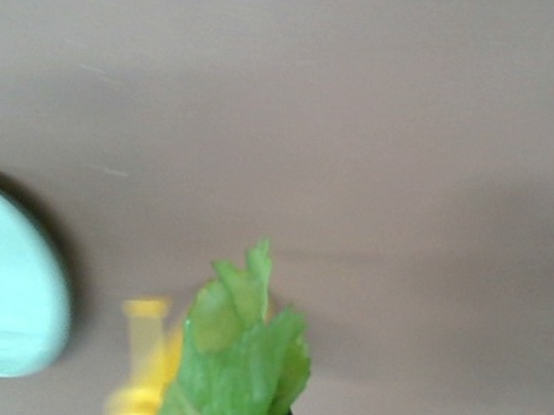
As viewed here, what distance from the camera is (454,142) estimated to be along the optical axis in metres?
0.35

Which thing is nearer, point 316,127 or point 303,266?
point 316,127

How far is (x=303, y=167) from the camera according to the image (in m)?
0.38

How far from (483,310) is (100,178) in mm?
299

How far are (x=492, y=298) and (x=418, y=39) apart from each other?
0.18 m

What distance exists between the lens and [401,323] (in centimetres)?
40.0

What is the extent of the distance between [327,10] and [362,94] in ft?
0.18

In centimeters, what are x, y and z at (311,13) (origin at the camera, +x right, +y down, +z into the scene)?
(2.2, -12.0, 34.7)

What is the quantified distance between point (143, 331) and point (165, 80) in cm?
21.6

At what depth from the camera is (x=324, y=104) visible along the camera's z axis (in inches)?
14.33

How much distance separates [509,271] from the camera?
36.3 centimetres

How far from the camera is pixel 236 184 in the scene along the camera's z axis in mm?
403

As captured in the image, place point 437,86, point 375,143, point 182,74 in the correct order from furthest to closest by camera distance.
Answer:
point 182,74 → point 375,143 → point 437,86

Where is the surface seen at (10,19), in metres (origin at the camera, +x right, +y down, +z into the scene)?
(-0.192, -0.136, 0.412)

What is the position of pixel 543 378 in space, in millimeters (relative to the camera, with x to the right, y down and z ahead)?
(187, 120, 382)

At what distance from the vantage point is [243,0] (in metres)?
0.36

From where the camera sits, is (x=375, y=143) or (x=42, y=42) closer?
(x=375, y=143)

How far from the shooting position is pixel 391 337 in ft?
1.33

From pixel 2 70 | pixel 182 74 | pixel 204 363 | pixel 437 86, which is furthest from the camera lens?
pixel 2 70

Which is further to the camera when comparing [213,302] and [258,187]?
[258,187]

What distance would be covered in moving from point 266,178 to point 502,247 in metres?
0.17

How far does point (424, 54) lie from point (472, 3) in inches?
1.49

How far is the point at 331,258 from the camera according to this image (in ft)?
1.31
